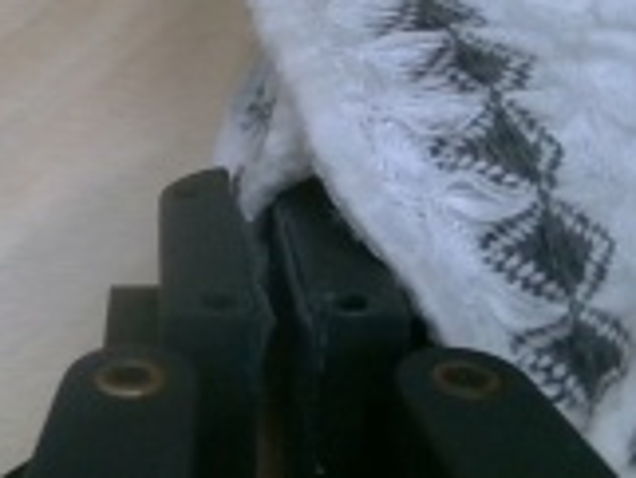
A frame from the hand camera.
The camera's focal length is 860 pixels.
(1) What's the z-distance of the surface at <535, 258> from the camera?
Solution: It's 8.9 centimetres away.
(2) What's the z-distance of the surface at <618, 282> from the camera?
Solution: It's 9.2 centimetres away.
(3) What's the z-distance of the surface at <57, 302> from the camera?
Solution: It's 11.1 centimetres away.
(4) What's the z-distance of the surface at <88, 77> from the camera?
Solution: It's 12.2 centimetres away.
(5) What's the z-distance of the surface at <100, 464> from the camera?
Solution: It's 6.0 centimetres away.
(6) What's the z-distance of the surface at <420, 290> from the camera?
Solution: It's 8.4 centimetres away.
